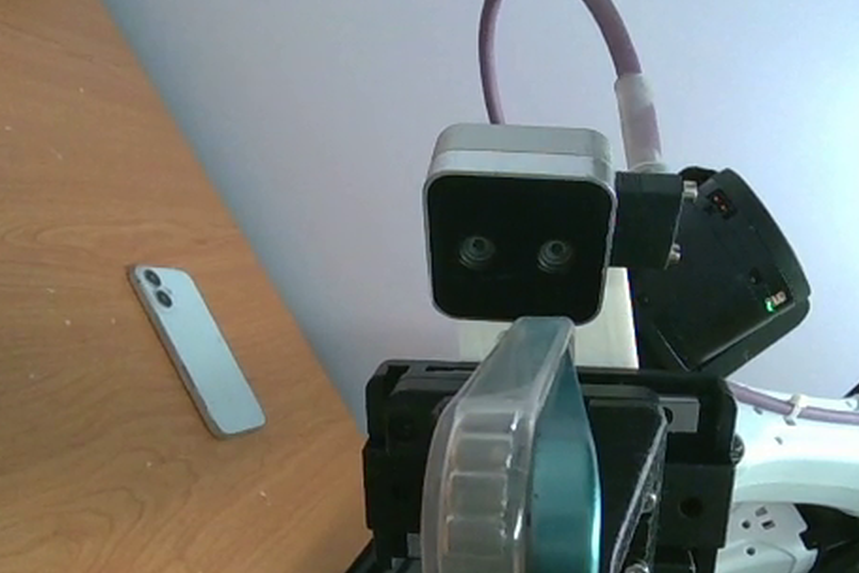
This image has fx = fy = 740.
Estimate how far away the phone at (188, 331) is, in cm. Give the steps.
Actual span ≈ 14.5 cm
Edges: (153, 266), (242, 432)
Apparent span = √((242 - 153)² + (432 - 266)²) = 188 px
Distance = focal length × actual span / apparent span = 740 × 14.5 / 188 = 57.1 cm
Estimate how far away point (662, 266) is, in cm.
18.3
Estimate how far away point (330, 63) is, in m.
0.767
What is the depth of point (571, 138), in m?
0.168
